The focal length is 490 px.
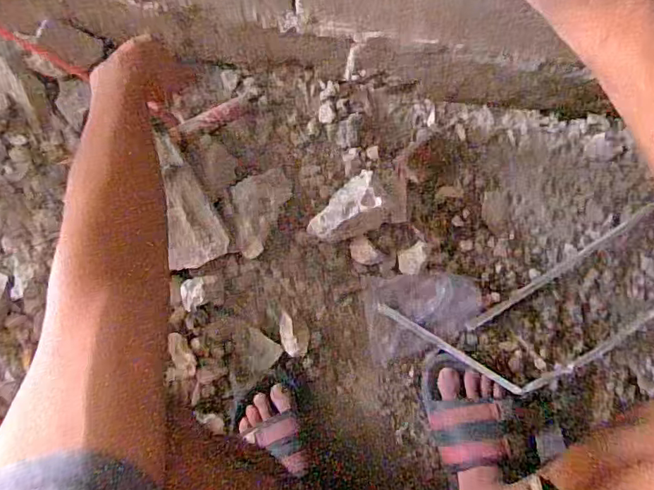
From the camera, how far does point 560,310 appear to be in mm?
665

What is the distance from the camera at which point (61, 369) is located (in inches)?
9.92

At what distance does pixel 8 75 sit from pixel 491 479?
78.3cm

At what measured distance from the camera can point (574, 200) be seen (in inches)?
26.90

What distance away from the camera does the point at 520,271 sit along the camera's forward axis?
673 mm

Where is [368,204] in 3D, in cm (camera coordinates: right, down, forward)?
(5.1, -5.1, 62.1)

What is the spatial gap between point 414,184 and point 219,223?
267 mm

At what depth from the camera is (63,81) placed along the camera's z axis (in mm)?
647

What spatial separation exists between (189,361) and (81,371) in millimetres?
382

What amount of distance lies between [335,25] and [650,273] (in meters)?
0.519

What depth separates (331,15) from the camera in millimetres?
523

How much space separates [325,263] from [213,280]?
14.9 centimetres

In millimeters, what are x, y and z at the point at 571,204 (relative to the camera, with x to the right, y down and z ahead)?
(335, -55, 682)

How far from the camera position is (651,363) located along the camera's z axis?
64.3 cm

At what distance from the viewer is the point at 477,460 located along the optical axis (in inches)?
23.60

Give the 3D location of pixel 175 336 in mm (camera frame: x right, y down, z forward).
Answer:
(-189, 114, 613)

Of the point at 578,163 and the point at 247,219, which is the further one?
the point at 578,163

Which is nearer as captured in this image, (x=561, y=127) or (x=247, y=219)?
(x=247, y=219)

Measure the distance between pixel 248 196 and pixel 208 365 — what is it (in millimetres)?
222

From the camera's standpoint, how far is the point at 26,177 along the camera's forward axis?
2.102 ft

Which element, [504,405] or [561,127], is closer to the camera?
[504,405]
